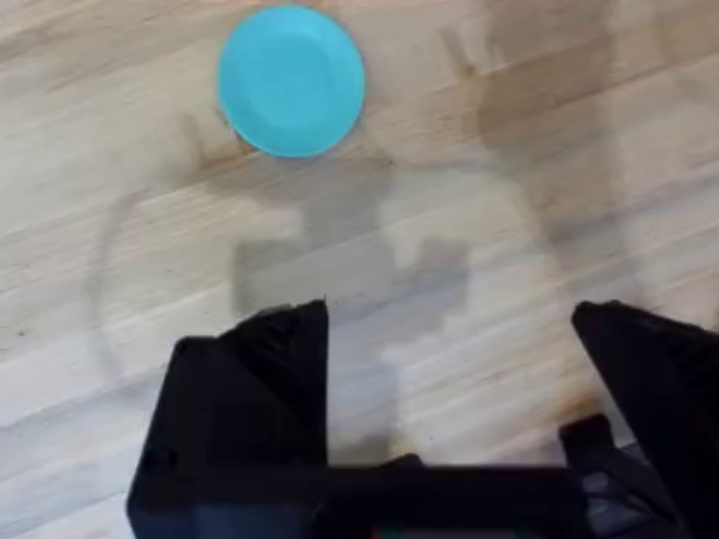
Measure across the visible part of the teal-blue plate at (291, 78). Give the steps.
Actual size ≈ 11.5 cm
Edge pixels: (217, 82), (364, 82)
Size in the image = 364 - 217 = 147 px
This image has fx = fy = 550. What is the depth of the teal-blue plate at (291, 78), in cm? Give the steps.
Depth = focal length × actual size / size in the image = 550 × 11.5 / 147 = 43.0 cm
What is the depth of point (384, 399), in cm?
47.4
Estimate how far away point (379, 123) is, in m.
0.45
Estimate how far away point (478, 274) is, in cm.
47.1
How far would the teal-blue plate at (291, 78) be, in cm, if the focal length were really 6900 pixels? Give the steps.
Depth = focal length × actual size / size in the image = 6900 × 11.5 / 147 = 539.8 cm
